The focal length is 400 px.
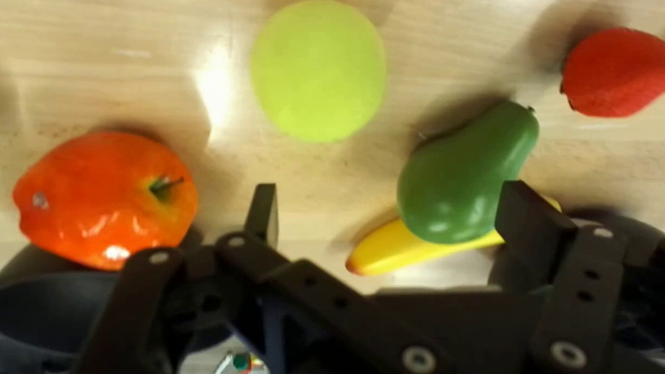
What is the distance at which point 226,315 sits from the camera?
0.342 ft

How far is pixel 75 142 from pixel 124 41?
56 millimetres

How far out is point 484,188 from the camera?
8.12 inches

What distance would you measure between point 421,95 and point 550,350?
0.562ft

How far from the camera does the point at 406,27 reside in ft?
0.632

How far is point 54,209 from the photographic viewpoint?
182 millimetres

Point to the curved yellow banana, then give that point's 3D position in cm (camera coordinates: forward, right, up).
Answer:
(413, 253), at (29.2, 5.9, -4.9)

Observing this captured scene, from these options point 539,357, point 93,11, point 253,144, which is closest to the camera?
point 539,357

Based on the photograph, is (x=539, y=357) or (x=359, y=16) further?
(x=359, y=16)

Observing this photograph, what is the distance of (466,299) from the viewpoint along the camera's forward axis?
3.60 inches

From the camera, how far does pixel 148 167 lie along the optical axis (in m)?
0.200

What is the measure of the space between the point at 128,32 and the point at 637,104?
9.39 inches

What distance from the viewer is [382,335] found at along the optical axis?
0.238 ft

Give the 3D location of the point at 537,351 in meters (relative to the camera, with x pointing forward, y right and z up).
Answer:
(0.069, 0.035, -0.028)

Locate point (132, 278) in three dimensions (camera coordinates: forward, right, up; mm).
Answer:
(95, -48, -22)

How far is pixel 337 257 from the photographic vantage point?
0.343 m

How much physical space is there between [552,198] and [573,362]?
0.271m

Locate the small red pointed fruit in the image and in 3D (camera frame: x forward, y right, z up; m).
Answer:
[615,74], at (0.187, 0.131, 0.052)

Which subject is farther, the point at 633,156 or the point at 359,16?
the point at 633,156
